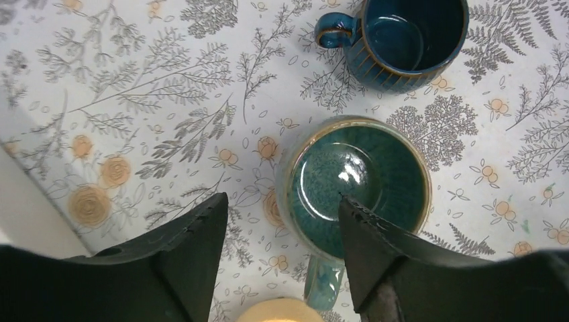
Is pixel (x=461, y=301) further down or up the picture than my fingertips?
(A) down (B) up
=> (A)
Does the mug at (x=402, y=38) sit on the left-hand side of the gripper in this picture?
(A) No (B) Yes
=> (A)
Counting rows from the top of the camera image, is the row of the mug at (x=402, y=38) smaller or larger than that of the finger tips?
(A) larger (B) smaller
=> (B)
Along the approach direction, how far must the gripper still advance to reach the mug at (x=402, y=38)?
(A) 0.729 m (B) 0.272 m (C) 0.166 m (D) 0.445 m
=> (C)
